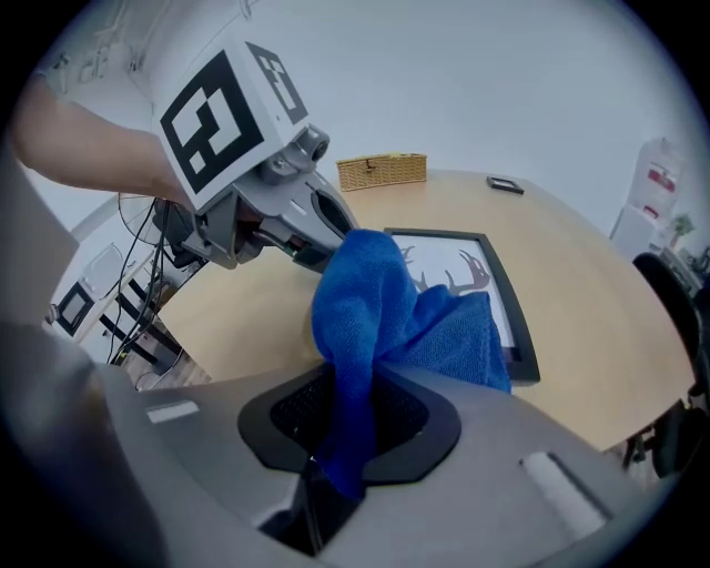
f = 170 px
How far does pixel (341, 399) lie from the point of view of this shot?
Roughly 9.2 cm
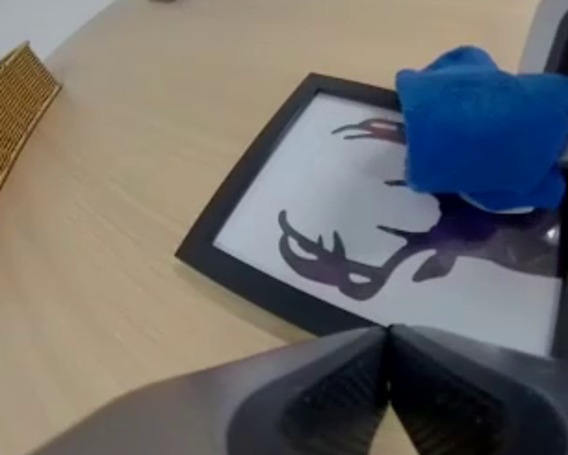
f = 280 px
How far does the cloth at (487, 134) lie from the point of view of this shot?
Roughly 7.8 cm
